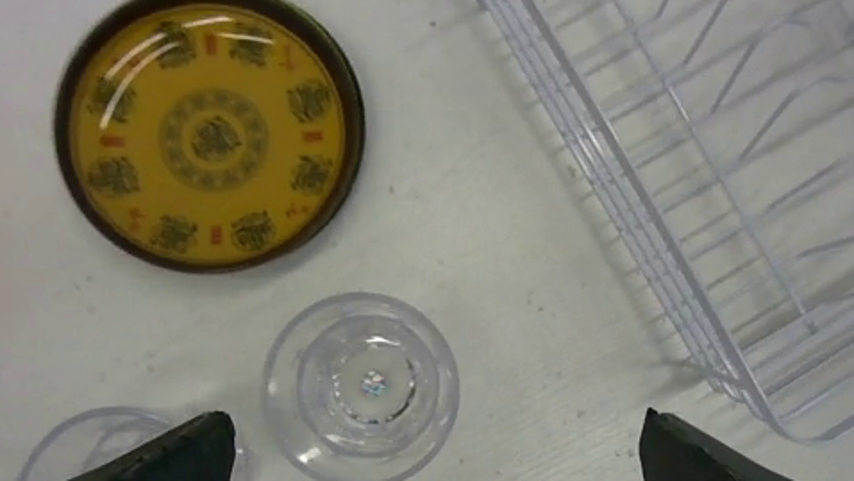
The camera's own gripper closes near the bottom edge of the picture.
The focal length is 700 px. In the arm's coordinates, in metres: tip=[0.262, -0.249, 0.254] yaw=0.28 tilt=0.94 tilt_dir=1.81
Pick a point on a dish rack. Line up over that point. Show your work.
Dish rack: pixel (785, 93)
Where the gripper would land: (426, 430)
Offset right in the image ≈ 0.205 m
Offset up in the image ≈ 0.193 m
Image right, in the arm's axes = (cos(yaw), sin(yaw)) = (cos(0.28), sin(0.28)) = (0.961, 0.276)
Image up, in the arm's axes = (-sin(yaw), cos(yaw)) = (-0.276, 0.961)
Move = offset right · image right + offset up · image up = 0.205 · (0.961, 0.276) + 0.193 · (-0.276, 0.961) = (0.144, 0.242) m
Goal = tip + move = (0.262, -0.249) + (0.144, 0.242) = (0.406, -0.007) m
Distance to move = √(0.144² + 0.242²) = 0.282 m
Already lined up (within 0.02 m)? 0.282 ≥ 0.02, so no
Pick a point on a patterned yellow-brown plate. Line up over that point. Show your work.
Patterned yellow-brown plate: pixel (209, 106)
Where the gripper would land: (426, 430)
Offset right in the image ≈ -0.116 m
Offset up in the image ≈ 0.170 m
Image right, in the arm's axes = (cos(yaw), sin(yaw)) = (cos(0.28), sin(0.28)) = (0.961, 0.276)
Image up, in the arm's axes = (-sin(yaw), cos(yaw)) = (-0.276, 0.961)
Move = offset right · image right + offset up · image up = -0.116 · (0.961, 0.276) + 0.170 · (-0.276, 0.961) = (-0.158, 0.131) m
Goal = tip + move = (0.262, -0.249) + (-0.158, 0.131) = (0.104, -0.118) m
Distance to move = √((-0.158)² + 0.131²) = 0.205 m
Already lined up (within 0.02 m)? 0.205 ≥ 0.02, so no
